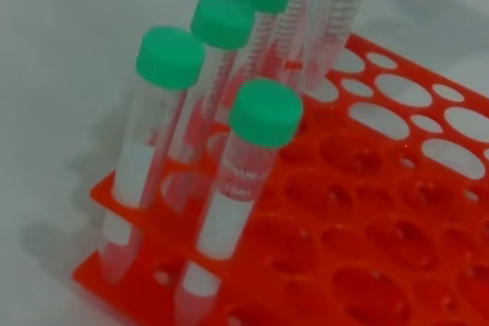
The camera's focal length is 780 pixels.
<question>the green cap at column 265, row 116 how wide
Report lengths in centimeters. Use a full sentence.</question>
<answer>To grasp the green cap at column 265, row 116, the gripper must open about 1.9 cm.</answer>
<question>What's the camera depth reading for the green cap at column 265, row 116? Report lengths in centimeters. Use a full sentence.</question>
<answer>In camera coordinates, the green cap at column 265, row 116 has a depth of 22.5 cm.</answer>
